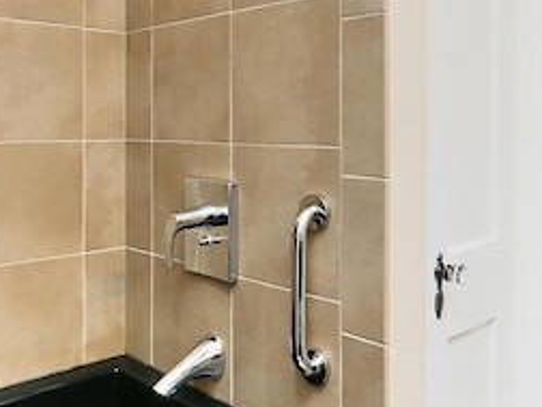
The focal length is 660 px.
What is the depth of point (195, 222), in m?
1.497
